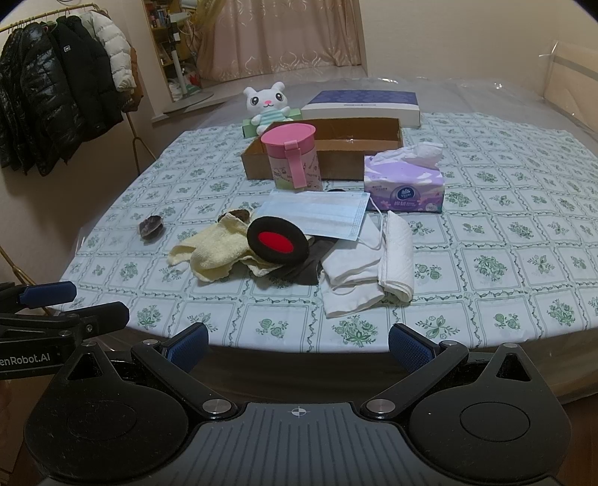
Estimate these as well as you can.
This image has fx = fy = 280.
Q: From this vantage point, how far off is the pink lidded cup at pixel (293, 157)?
(a) 291 millimeters
(b) 423 millimeters
(c) 200 millimeters
A: b
Q: How far is the open cardboard box at pixel (358, 129) from where the picture was taken?
(a) 397 millimeters
(b) 242 millimeters
(c) 652 millimeters
A: c
Q: Give me the range from the camera to the purple scrunchie at pixel (151, 228).
(a) 337 millimeters
(b) 484 millimeters
(c) 695 millimeters
(d) 998 millimeters
A: b
Q: Camera-to-purple tissue pack at pixel (405, 183) range?
(a) 409 millimeters
(b) 244 millimeters
(c) 146 millimeters
A: a
Q: Tell me the distance between the white plush bunny at pixel (267, 102) and the pale yellow towel at pixel (215, 250).
(a) 1853 millimeters
(b) 304 millimeters
(c) 555 millimeters
(d) 1014 millimeters
A: c
